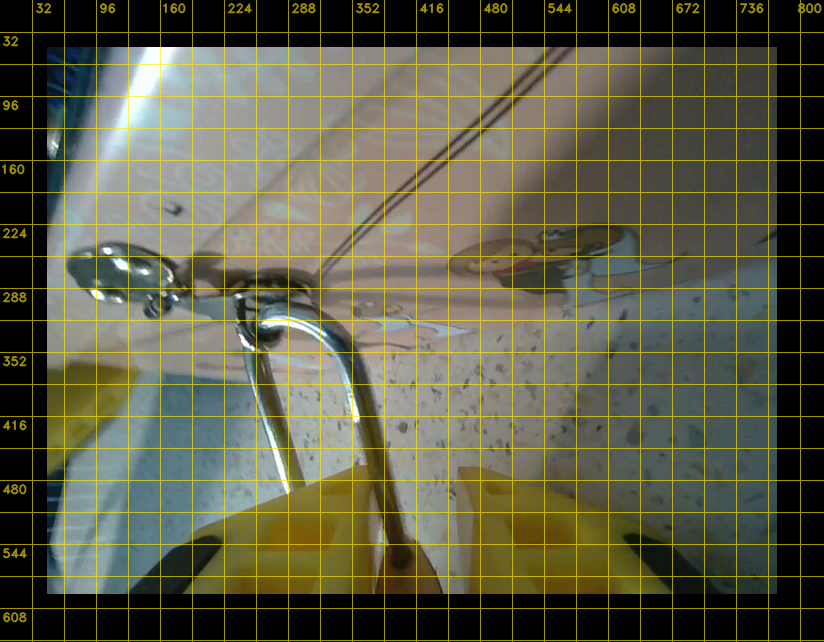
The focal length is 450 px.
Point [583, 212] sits 6.2 centimetres from the camera.
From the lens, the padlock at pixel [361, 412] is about 7.7 centimetres away.
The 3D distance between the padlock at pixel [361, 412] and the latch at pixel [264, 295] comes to 2.9 centimetres.
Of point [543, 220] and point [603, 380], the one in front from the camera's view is point [543, 220].
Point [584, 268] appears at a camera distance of 7.8 centimetres.
